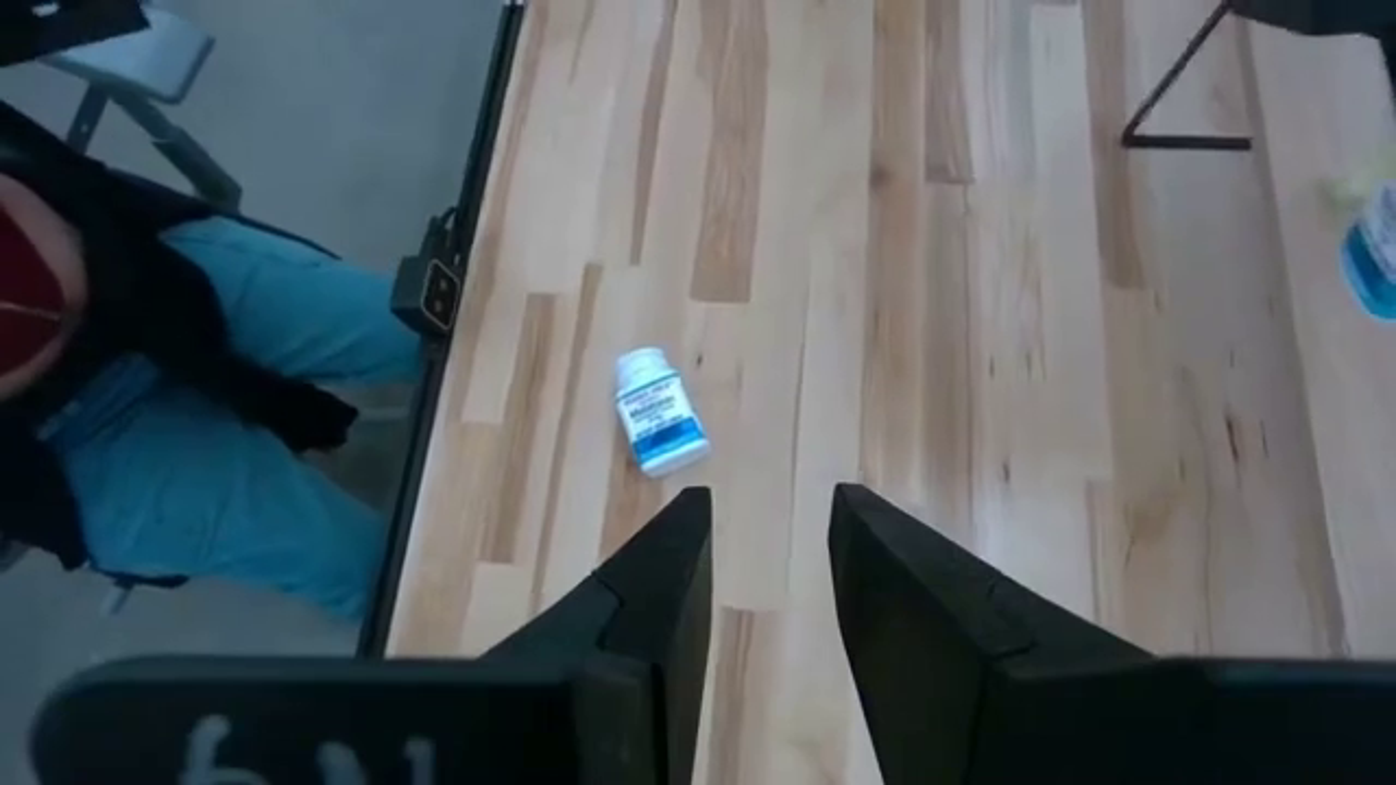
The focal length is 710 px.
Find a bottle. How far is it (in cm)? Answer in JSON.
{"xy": [662, 424], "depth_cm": 48.5}
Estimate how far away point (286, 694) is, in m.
0.035
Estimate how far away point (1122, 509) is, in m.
0.477
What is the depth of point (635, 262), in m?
0.570
